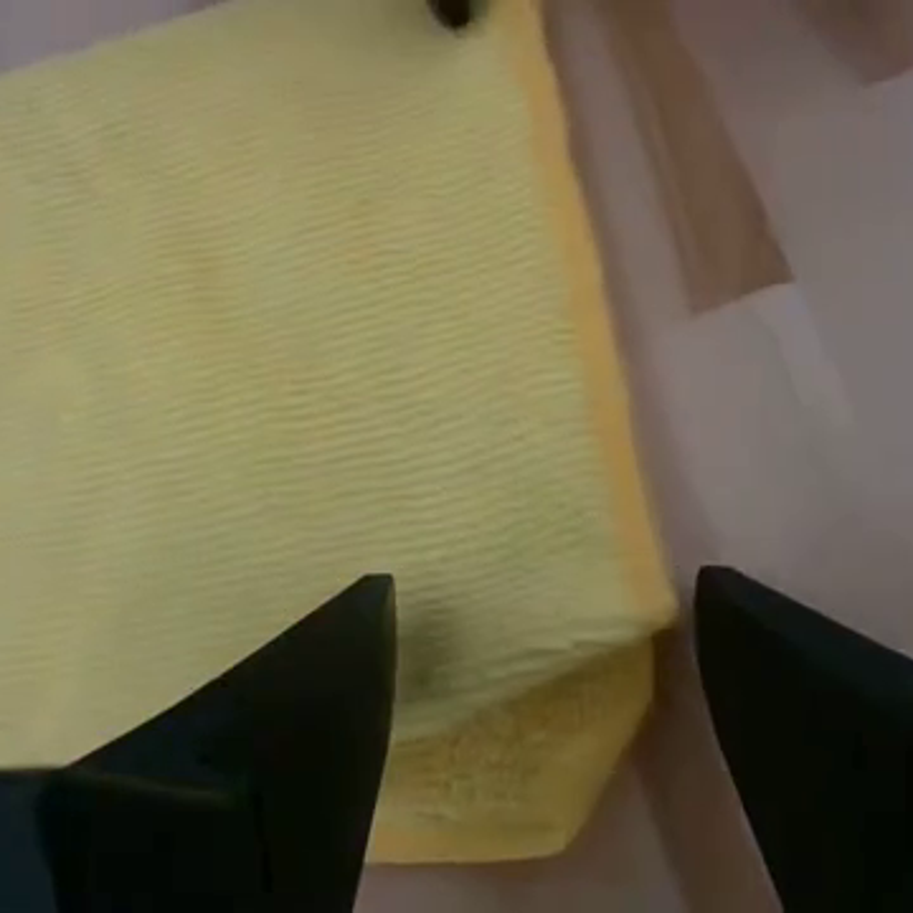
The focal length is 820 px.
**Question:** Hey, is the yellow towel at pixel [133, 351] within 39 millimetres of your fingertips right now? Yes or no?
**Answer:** no

